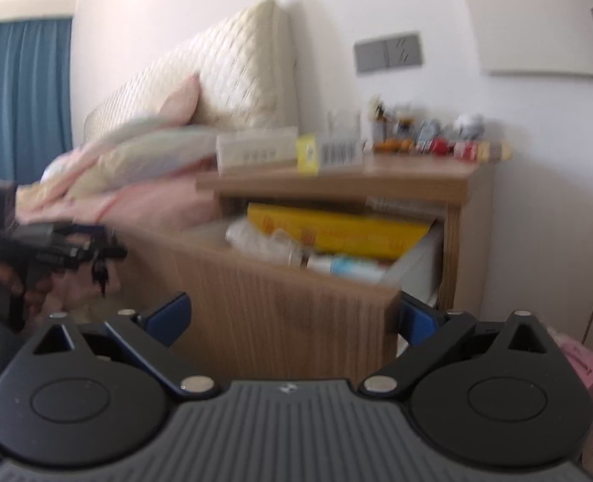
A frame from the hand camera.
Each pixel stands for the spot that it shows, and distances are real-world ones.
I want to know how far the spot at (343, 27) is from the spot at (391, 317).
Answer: Somewhere around 31.7 inches.
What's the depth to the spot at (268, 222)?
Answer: Around 17.8 inches.
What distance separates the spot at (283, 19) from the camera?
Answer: 28.2 inches or so.
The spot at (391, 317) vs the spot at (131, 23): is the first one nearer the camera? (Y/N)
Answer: Y
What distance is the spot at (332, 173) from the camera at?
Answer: I'd say 12.5 inches.
